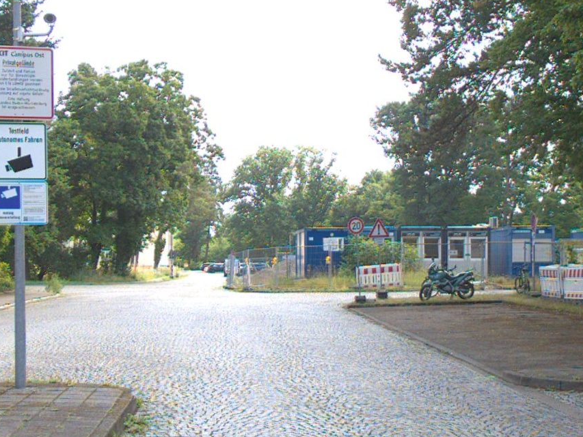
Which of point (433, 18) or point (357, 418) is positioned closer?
point (357, 418)

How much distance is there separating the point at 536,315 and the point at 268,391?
18.3 metres

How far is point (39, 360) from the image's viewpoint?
16.4 metres

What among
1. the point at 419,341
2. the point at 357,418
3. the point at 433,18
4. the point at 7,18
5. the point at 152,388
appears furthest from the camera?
the point at 7,18

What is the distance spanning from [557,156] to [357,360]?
2163cm

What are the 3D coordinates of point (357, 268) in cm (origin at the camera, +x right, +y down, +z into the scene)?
(302, 219, 5065)

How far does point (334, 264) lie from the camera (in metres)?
57.8

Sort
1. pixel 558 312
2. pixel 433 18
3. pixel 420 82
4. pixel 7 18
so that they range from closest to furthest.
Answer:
1. pixel 558 312
2. pixel 433 18
3. pixel 420 82
4. pixel 7 18

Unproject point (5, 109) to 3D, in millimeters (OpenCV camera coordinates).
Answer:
(-3037, -1104, 11619)

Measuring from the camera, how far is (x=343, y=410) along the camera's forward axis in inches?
471

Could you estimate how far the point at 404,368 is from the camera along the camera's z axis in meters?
17.2

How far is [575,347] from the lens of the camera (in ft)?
66.9

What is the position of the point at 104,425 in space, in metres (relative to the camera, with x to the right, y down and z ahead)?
(-1.57, 1.65, 9.17)

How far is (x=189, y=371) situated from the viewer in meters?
15.7

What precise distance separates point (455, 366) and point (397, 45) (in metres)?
24.9

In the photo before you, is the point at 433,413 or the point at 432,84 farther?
the point at 432,84

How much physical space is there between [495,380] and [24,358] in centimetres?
716

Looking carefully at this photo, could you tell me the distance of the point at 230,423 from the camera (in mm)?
10852

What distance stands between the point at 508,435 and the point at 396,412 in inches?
66.2

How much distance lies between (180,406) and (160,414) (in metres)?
0.71

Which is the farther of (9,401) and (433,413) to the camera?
(433,413)

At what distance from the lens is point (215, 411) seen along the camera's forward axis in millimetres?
11541

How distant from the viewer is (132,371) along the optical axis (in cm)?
1530
